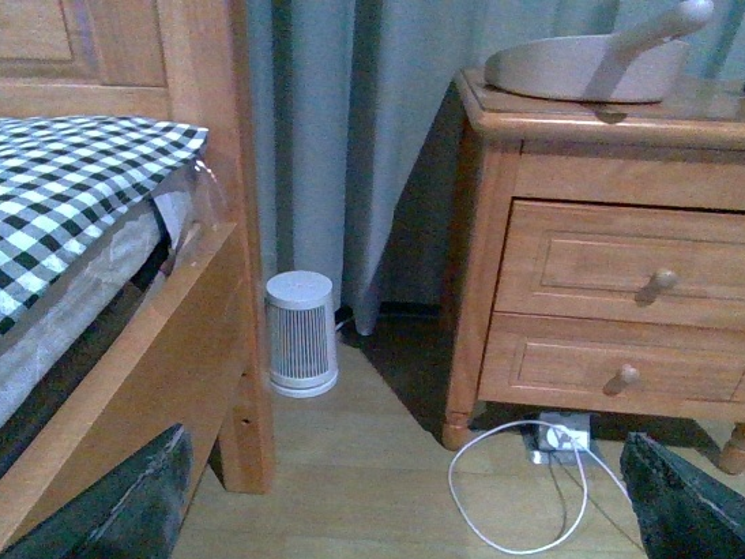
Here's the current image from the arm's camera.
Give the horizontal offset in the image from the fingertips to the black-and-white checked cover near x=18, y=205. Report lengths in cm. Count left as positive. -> +18.8
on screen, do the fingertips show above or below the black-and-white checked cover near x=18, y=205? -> below
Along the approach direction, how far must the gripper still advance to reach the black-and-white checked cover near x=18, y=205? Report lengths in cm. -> 20.4
